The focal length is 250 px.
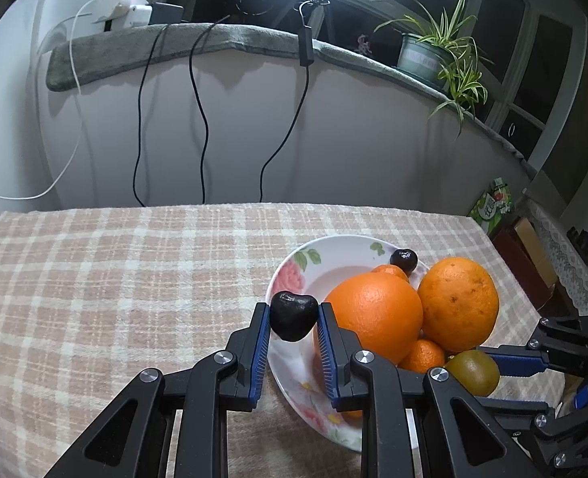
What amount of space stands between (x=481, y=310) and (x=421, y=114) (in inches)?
17.73

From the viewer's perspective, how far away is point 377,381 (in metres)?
0.064

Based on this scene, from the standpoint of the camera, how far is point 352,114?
1.305 feet

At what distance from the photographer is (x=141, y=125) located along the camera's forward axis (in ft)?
1.019

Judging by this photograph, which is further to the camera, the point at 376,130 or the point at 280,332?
the point at 376,130

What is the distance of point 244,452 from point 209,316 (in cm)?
9.9

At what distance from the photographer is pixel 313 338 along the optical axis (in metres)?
0.158

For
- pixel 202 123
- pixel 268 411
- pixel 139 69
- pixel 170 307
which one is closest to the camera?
pixel 268 411

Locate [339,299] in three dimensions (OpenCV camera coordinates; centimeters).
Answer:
(2.6, 3.4, 13.7)

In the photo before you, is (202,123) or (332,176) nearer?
(202,123)

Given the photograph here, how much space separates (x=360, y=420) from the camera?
11.5 cm

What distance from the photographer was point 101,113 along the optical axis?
26.4 cm

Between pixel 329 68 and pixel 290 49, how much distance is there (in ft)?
0.243

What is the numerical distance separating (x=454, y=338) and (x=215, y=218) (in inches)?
9.18

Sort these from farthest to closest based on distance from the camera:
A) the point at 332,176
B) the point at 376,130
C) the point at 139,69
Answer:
the point at 332,176 → the point at 376,130 → the point at 139,69

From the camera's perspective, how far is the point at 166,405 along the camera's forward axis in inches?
2.37

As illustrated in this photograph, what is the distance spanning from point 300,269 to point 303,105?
30.7 cm

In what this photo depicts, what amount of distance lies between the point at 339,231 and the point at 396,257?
84 mm

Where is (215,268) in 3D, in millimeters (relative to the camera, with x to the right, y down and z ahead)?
(-65, 24, 197)

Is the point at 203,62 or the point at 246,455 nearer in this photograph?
the point at 246,455

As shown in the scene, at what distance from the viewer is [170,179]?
397mm

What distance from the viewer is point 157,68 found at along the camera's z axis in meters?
0.254

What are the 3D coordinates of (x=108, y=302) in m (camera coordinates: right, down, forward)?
(-0.142, 0.047, 0.145)
